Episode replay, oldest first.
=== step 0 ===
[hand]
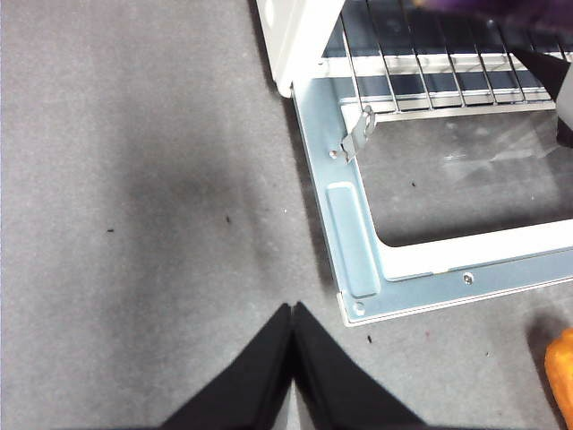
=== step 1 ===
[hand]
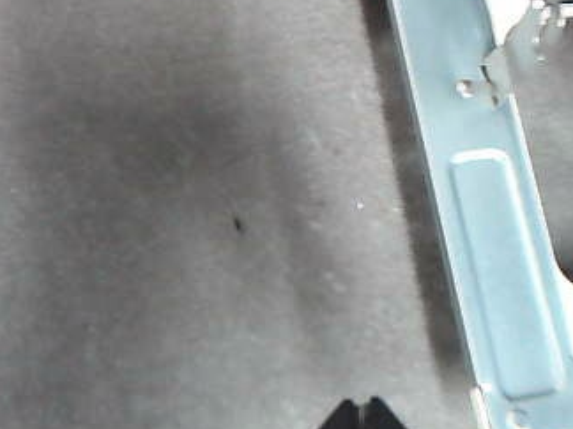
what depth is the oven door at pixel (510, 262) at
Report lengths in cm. Looks like 22.5 centimeters.
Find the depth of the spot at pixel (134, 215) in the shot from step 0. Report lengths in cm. The spot at pixel (134, 215) in the shot from step 0 sits about 26.7 centimeters away.
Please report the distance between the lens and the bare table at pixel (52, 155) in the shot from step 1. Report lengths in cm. I'd estimate 26.1 centimeters.
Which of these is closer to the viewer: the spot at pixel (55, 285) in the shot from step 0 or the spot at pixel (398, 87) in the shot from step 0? Pretty sure it's the spot at pixel (55, 285) in the shot from step 0.
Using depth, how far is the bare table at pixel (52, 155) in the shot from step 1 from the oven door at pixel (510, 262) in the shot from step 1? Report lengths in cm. ~14.5 centimeters
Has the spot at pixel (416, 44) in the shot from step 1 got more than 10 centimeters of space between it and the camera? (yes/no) Yes
